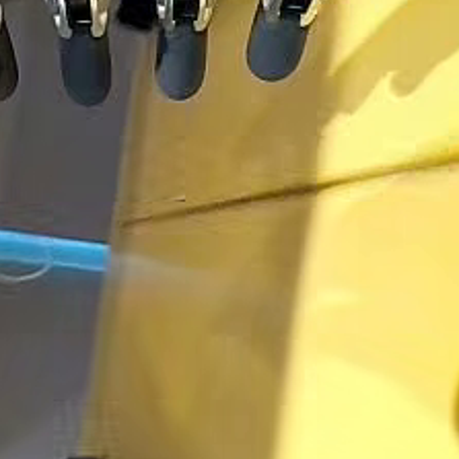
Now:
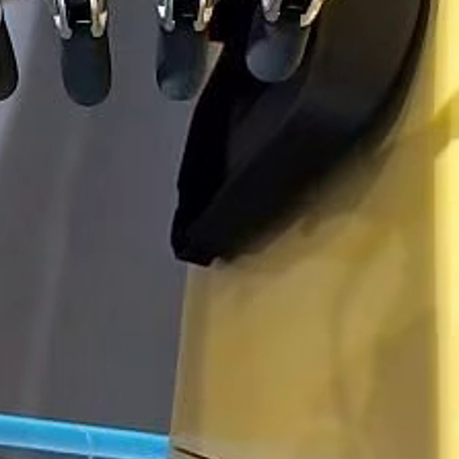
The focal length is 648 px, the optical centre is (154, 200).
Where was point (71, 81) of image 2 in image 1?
on the gripper
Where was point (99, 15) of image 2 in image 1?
on the gripper
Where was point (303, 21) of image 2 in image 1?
on the gripper
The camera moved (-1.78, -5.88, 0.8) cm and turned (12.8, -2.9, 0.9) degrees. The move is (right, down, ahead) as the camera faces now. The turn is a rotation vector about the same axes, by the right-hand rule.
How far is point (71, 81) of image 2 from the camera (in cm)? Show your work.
Match in image 1: it moves with the camera, so can't triangulate
Depth by eye ≈ 18.0 cm
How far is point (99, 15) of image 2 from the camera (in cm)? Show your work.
Match in image 1: it moves with the camera, so can't triangulate
Depth by eye ≈ 16.2 cm
